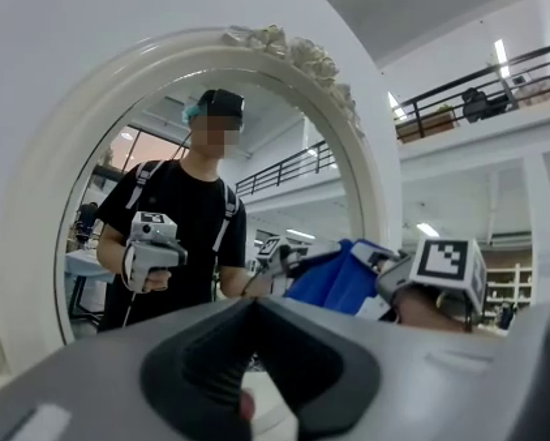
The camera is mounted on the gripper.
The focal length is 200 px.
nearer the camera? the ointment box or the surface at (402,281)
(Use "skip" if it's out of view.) skip
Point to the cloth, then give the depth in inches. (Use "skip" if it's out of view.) (342,275), 12.3 inches
